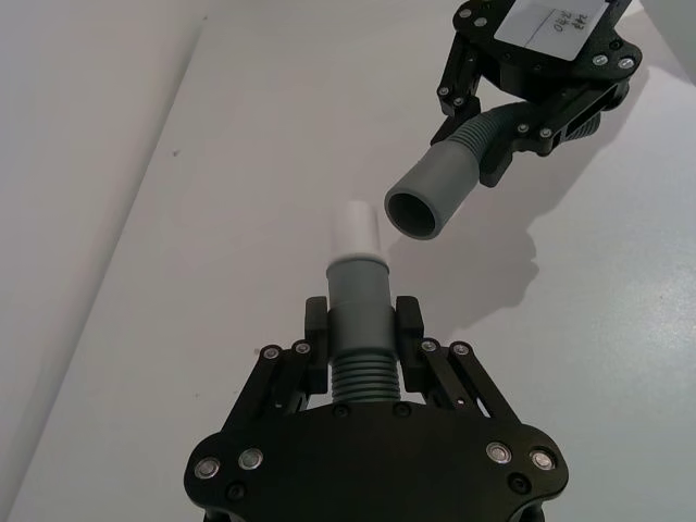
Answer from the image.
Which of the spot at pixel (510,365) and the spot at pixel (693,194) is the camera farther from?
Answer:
The spot at pixel (693,194) is farther.
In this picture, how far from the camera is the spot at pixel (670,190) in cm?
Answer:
Approximately 28.2 centimeters.
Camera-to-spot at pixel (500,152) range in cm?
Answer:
It's roughly 18.3 centimeters from the lens.
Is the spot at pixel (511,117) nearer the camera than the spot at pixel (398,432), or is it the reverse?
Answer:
Should be the spot at pixel (398,432).
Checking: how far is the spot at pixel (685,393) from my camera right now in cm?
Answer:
Its depth is about 21.2 centimeters.
